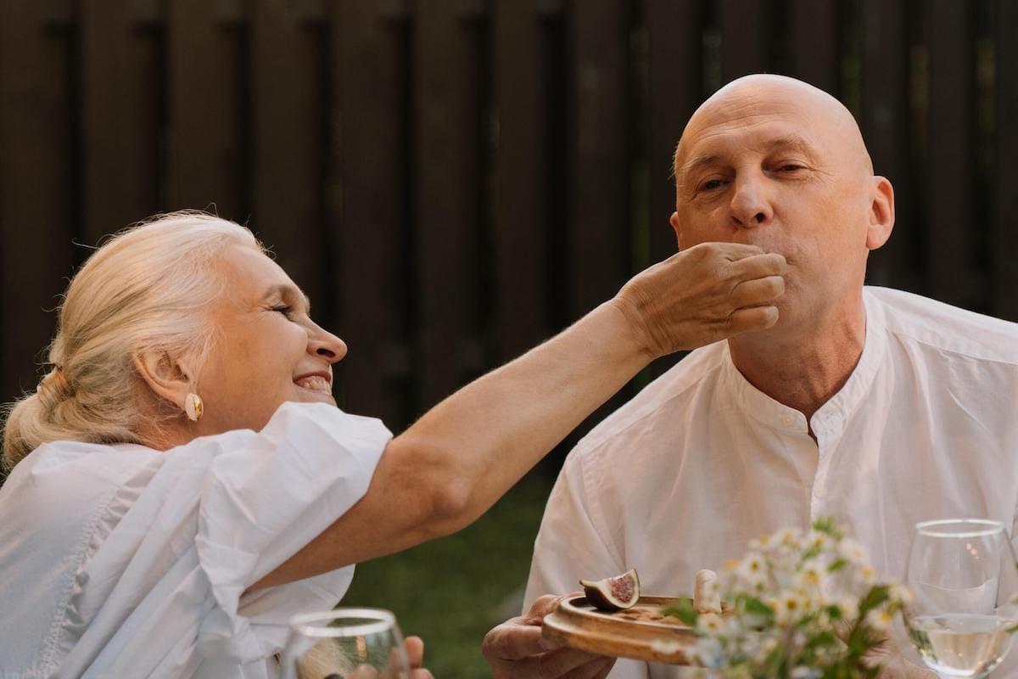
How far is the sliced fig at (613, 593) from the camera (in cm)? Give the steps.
Edges: (585, 598), (640, 587)
True span ≈ 4.4 cm
Span in the image = √((640 − 585)² + (598 − 587)²) = 56 px
Focal length ≈ 2860 px
Distance = focal length × true span ÷ span in the image = 2860 × 4.4 ÷ 56 = 224.7 cm
